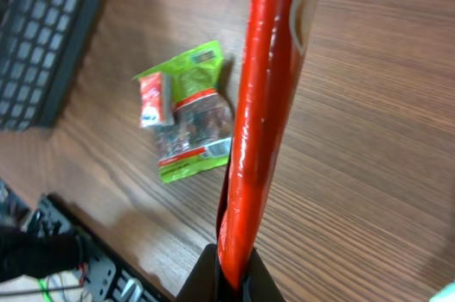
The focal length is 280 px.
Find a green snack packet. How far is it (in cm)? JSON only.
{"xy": [194, 141], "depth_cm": 38.2}
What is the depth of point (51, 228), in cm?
49.4
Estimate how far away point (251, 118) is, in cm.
6.4
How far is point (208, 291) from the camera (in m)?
0.065
